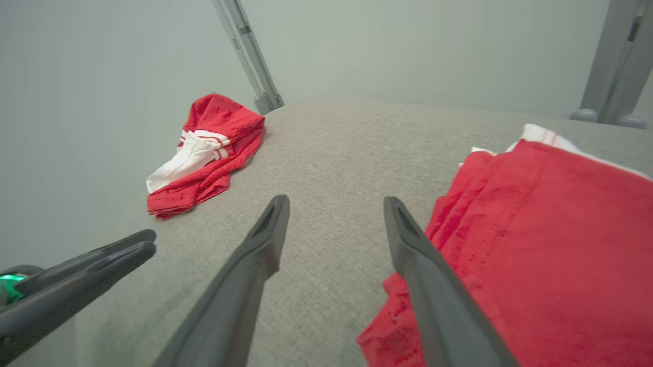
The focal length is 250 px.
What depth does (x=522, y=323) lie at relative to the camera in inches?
3.56

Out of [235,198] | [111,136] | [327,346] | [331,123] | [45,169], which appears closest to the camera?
[327,346]

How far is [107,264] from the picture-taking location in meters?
0.14

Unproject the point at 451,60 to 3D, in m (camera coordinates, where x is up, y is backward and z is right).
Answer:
(0.262, -0.538, 0.271)

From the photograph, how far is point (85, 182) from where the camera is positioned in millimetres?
735

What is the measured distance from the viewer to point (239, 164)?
0.34m

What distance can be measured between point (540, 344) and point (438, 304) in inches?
2.29

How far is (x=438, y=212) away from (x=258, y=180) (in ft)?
0.74

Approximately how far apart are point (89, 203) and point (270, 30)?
800 mm

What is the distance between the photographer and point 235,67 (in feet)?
3.13

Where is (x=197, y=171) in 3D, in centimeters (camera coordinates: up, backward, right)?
(1.5, -33.7, -17.2)

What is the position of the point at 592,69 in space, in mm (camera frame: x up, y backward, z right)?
(188, -394, 439)

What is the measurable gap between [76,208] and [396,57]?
100.7 cm

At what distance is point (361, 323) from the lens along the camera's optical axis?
0.492ft

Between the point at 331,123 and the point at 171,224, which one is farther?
the point at 331,123

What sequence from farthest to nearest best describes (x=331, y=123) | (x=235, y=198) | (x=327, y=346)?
(x=331, y=123) > (x=235, y=198) > (x=327, y=346)

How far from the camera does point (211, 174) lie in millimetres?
331

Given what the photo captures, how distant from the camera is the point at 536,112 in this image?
48.8 centimetres

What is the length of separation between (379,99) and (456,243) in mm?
676

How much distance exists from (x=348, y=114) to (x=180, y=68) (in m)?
0.74

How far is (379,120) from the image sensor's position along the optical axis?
0.34 metres

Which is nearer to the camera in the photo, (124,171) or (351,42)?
(351,42)
